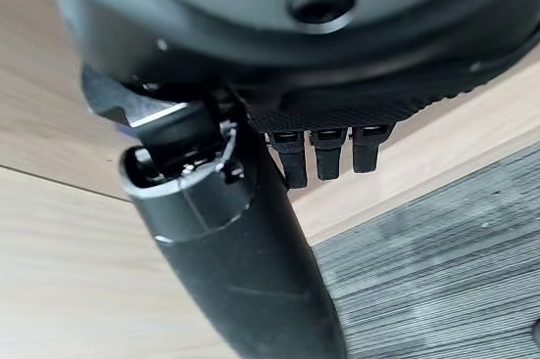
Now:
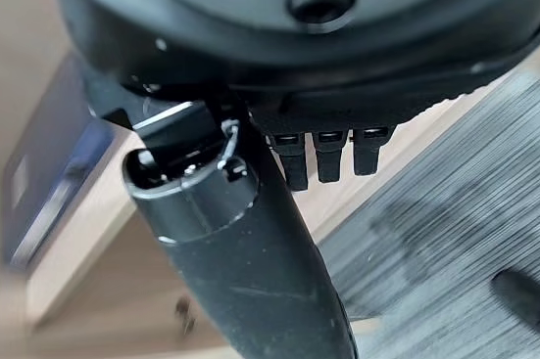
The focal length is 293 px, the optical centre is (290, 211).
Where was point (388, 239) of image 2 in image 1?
[485, 198]
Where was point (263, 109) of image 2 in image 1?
on the gripper
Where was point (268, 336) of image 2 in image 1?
on the gripper
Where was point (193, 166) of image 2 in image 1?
on the gripper
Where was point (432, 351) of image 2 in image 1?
[497, 322]
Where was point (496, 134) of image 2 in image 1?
out of view
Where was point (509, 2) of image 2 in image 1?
on the gripper
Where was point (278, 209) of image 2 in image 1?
on the gripper
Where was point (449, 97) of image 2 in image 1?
on the gripper
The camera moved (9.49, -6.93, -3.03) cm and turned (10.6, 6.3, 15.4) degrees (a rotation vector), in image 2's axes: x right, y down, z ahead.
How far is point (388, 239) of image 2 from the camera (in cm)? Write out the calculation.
In image 1: (485, 198)
Lens distortion: small
Corrected for the turn = (485, 198) rotated by (-10.6, -6.3, -15.4) degrees = (438, 207)
Parallax in x = 438 - 388 = 50 px
Pixels from centre = 438 - 290 = 148 px
Depth = (focal length · move right - pixels from centre · move ahead) / parallax = (293 · 9.49 - 148 · (-3.03)) / 50 = (2780.57 - (-448.44)) / 50 = 3229.01 / 50 = 64.6 cm
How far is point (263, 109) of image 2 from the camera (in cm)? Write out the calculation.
In image 1: it moves with the camera, so can't triangulate
Depth ≈ 6.4 cm
